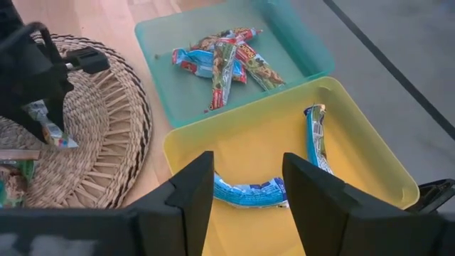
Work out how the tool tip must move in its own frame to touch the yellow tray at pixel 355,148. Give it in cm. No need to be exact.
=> right 17 centimeters, down 9 centimeters, forward 20 centimeters
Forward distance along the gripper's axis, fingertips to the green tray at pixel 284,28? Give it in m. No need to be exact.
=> 0.35 meters
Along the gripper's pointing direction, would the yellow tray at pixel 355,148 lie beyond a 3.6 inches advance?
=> yes
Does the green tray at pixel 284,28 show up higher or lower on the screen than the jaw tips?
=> higher
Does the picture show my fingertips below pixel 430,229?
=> no
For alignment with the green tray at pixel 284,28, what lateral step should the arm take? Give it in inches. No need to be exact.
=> right 4 inches
